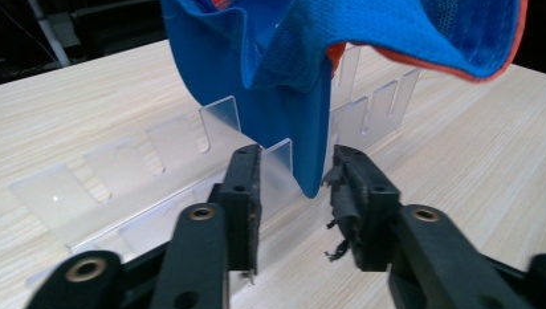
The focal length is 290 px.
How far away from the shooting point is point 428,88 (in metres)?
0.35

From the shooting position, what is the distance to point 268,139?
0.678ft

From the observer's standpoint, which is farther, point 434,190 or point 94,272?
point 434,190

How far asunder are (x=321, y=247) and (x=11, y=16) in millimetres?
1783

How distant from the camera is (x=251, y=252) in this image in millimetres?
80

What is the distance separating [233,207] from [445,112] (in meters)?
0.32

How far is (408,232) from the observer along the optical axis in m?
0.07

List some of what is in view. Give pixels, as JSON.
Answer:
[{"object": "clear acrylic slotted rack", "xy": [125, 175]}]

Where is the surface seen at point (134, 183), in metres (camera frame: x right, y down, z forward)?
(-0.097, 0.020, 0.200)

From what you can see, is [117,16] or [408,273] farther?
[117,16]

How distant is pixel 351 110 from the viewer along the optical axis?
0.699 feet

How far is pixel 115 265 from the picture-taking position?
5.7cm

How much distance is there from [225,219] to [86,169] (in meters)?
0.24

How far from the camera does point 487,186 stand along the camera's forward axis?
237 mm

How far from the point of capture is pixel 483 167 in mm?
252

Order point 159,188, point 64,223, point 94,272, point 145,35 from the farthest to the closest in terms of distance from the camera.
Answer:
1. point 145,35
2. point 159,188
3. point 64,223
4. point 94,272

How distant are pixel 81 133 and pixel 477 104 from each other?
43.3 centimetres

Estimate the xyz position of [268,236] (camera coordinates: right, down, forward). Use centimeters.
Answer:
(-0.3, 5.9, 20.6)
